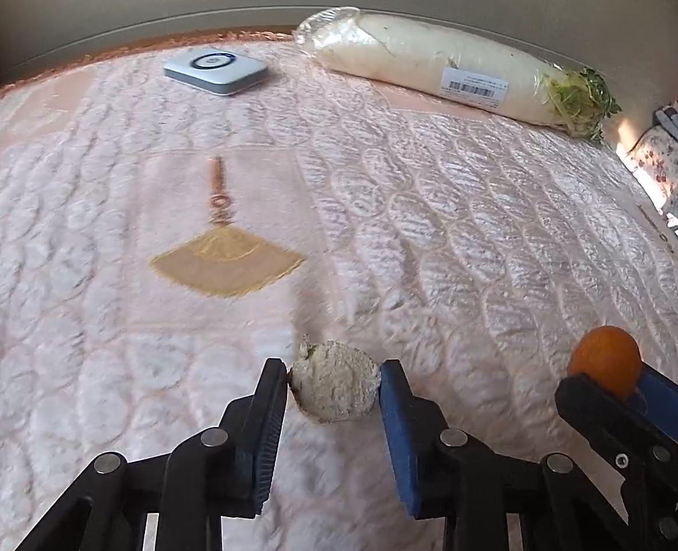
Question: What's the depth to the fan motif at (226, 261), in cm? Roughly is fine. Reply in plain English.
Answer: The fan motif at (226, 261) has a depth from the camera of 17 centimetres.

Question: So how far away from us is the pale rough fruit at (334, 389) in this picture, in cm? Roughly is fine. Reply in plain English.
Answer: The pale rough fruit at (334, 389) is at a depth of 11 centimetres.

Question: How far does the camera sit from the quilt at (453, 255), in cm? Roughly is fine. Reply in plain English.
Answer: From where the picture was taken, the quilt at (453, 255) is about 19 centimetres away.

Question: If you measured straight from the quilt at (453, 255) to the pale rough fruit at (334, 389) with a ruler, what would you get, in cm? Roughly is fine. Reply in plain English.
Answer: The real-world distance between the quilt at (453, 255) and the pale rough fruit at (334, 389) is approximately 11 centimetres.

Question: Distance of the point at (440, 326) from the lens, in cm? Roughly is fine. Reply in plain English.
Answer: The point at (440, 326) sits 17 centimetres from the camera.

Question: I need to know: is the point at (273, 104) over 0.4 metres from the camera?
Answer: no

